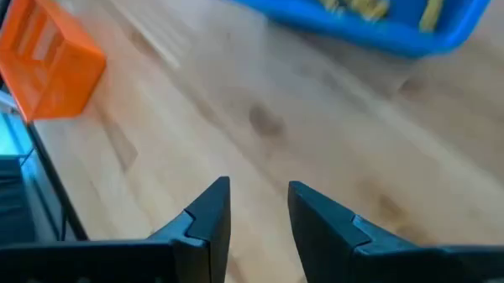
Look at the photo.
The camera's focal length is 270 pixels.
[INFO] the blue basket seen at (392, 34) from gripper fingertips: 9.1 cm
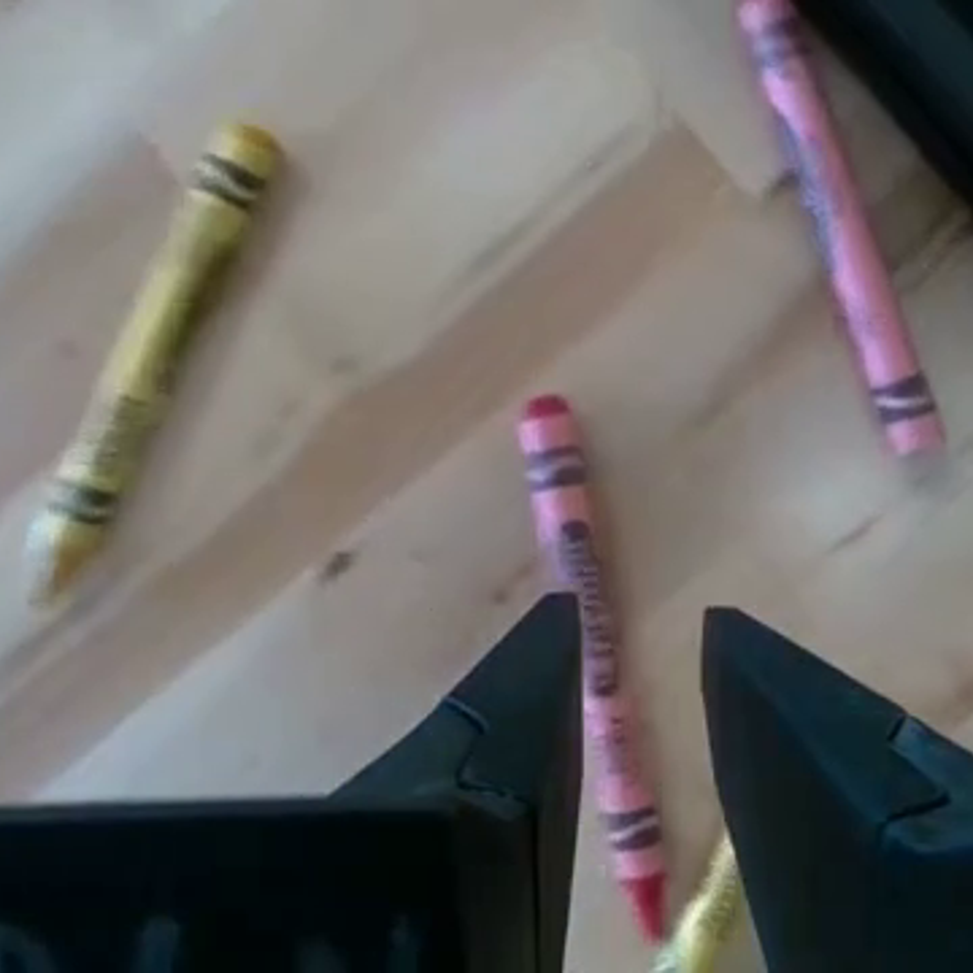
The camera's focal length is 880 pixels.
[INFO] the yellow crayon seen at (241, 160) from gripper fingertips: 11.0 cm
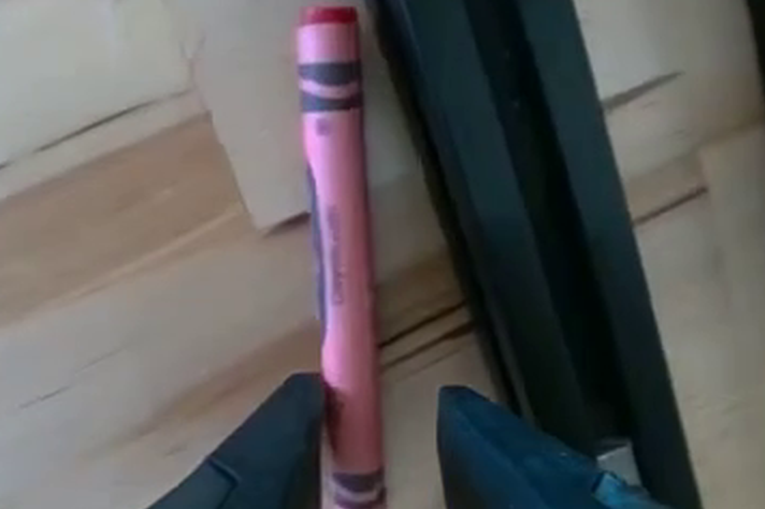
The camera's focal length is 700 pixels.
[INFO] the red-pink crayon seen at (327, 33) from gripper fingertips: 5.6 cm
